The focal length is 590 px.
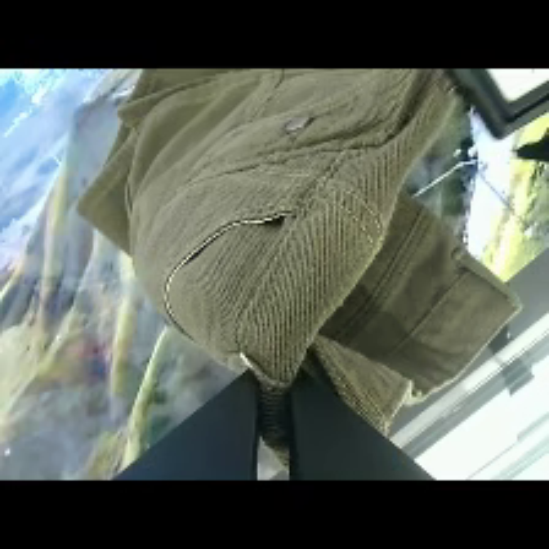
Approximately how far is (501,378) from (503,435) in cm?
4.4

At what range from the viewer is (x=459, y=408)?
456 mm

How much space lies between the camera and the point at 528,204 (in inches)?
16.31

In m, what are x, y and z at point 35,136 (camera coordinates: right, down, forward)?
(-0.212, -0.143, 0.565)

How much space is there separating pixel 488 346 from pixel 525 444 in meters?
0.078

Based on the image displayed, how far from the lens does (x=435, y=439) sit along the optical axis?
46.5cm

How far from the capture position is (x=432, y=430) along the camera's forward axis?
1.525ft

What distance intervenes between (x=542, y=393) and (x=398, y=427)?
111 millimetres

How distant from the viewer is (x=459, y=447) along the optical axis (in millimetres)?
459

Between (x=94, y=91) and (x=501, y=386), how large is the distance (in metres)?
0.426

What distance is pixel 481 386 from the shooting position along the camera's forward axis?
448 millimetres

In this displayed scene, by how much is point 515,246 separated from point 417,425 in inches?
6.22

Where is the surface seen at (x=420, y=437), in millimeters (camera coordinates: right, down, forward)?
(131, 122, 469)

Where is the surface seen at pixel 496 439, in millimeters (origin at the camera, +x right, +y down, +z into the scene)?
(183, 119, 448)

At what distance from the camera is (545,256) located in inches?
16.43

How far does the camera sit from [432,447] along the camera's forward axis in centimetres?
46.6

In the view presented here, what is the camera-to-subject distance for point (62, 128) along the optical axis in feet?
1.819
